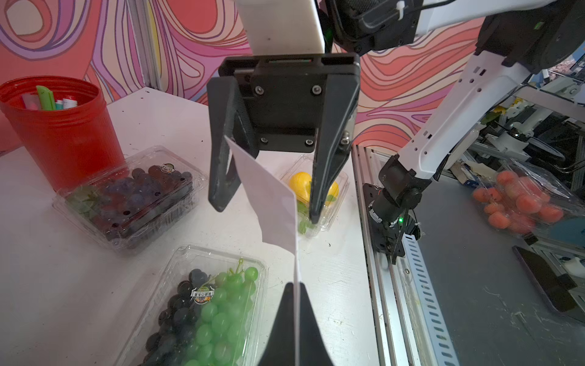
**Relative to my fingertips, how far to the side is the small sticker located at (202, 295)?
Options: left 10.8 cm | right 10.8 cm**
left 10.8 cm

**The gripper needs to line up with the large grape box located at (131, 202); what side-to-side move does that take?
Options: right 23.6 cm | left 23.6 cm**
left 23.6 cm

**How much up-down offset separates the small sticker located at (202, 295) from the TCP's approach line in the tool frame?
Options: up 13.5 cm | down 13.5 cm**
down 13.5 cm

**How much more forward travel do the fingers need to be level with the large grape box located at (131, 202)?
Options: 18.8 cm | 38.0 cm | 76.7 cm**
18.8 cm

**The small sticker located at (202, 295) — depth?
Options: 15.8 cm | 36.8 cm | 24.1 cm**
24.1 cm

